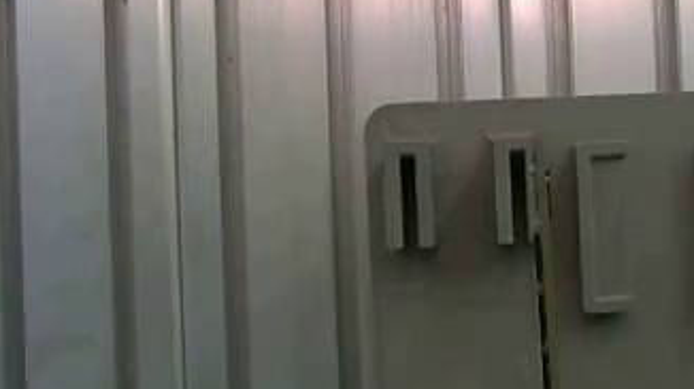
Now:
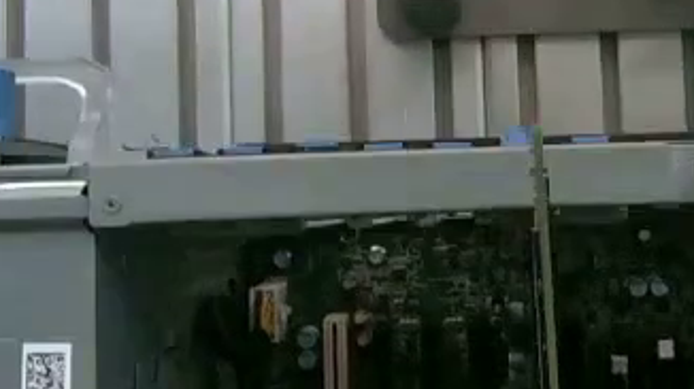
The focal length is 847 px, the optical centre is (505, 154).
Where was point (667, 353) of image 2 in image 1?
out of view
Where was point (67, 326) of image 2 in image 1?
out of view
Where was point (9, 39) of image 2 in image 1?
out of view
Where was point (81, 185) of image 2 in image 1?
out of view
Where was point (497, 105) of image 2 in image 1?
out of view
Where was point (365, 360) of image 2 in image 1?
out of view
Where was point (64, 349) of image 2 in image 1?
out of view
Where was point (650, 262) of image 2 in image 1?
out of view
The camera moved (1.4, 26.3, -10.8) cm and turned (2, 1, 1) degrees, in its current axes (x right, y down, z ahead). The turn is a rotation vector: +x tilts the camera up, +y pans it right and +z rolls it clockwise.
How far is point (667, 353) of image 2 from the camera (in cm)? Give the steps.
Match in image 1: out of view, so can't triangulate
Depth ≈ 35.8 cm
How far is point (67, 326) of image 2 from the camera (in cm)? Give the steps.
Match in image 1: out of view, so can't triangulate
Depth ≈ 22.3 cm
